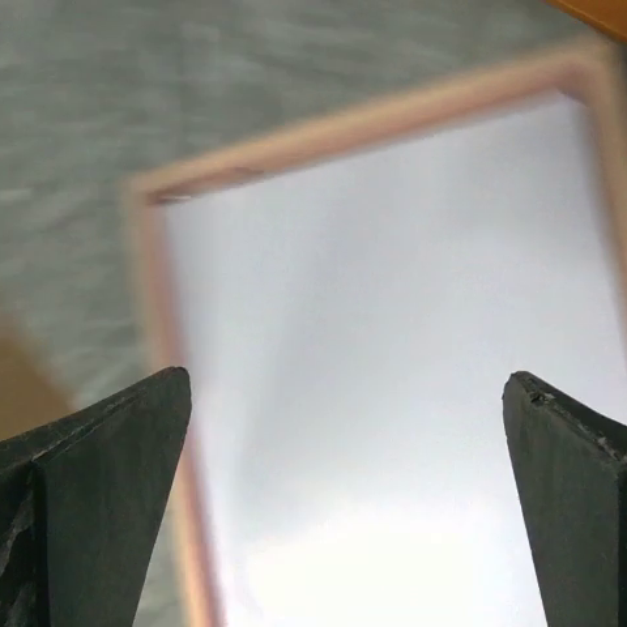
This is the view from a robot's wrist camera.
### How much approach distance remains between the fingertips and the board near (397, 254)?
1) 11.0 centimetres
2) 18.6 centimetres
2

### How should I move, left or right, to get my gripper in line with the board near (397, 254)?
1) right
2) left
1

